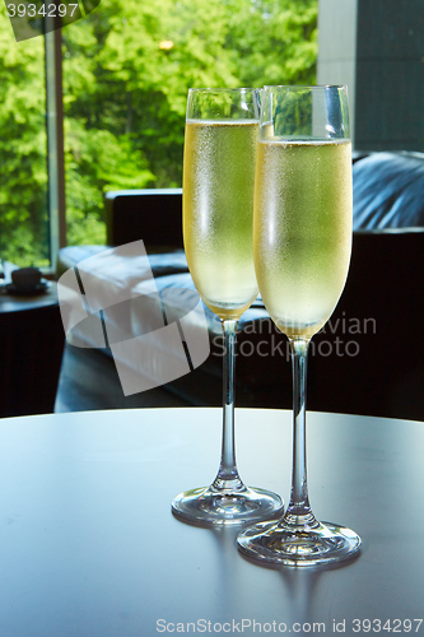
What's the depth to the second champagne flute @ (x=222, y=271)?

70.1 cm

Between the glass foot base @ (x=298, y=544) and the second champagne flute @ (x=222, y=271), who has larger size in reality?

The second champagne flute

